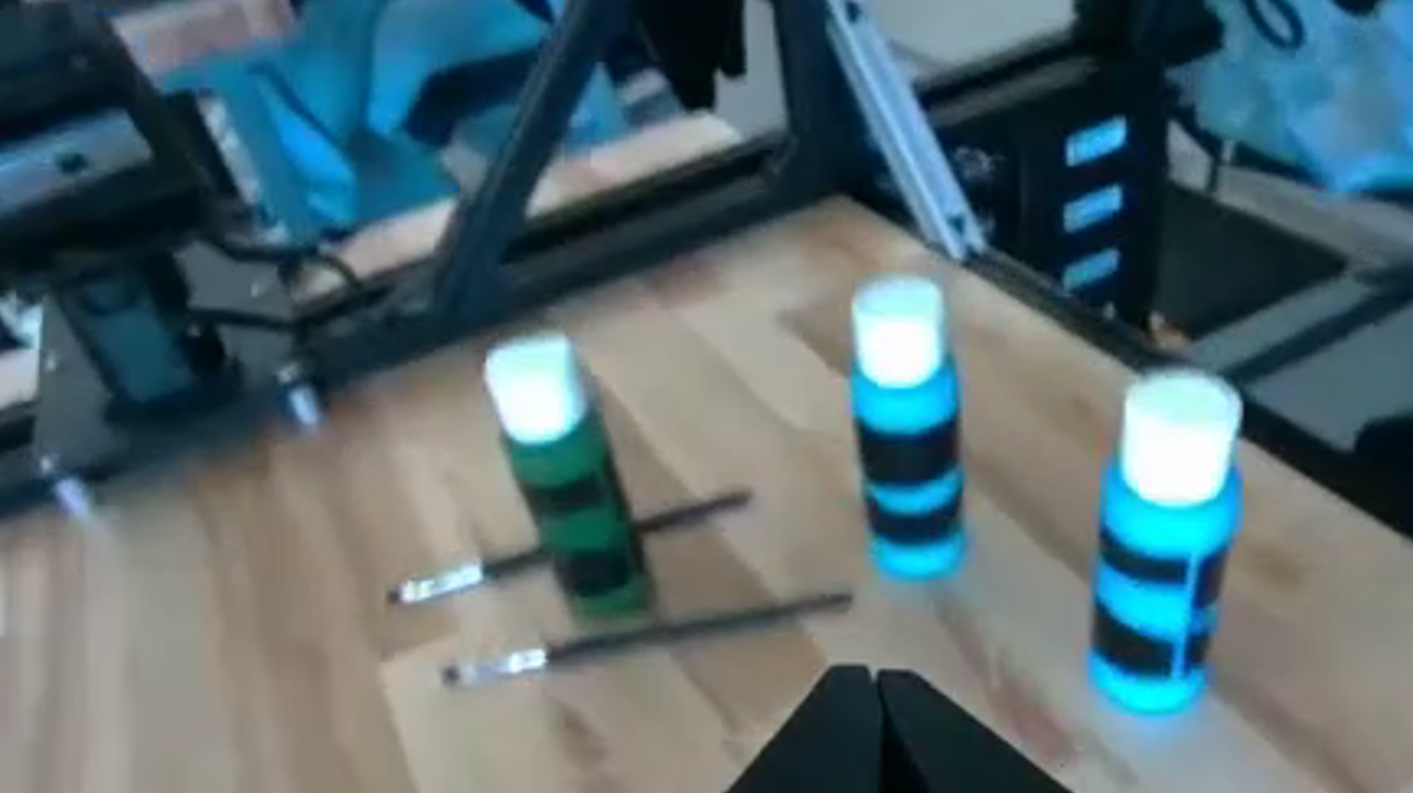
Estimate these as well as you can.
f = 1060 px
<question>Suppose the image is mirrored across its vertical midline. Is the white-capped blue bottle at pixel (1176,494) then left or right of centre?</question>
<answer>left</answer>
<question>If the photo were rotated a quarter turn clockwise, would the white cap at pixel (1182,409) end up nearer the top or bottom?</question>
<answer>bottom</answer>
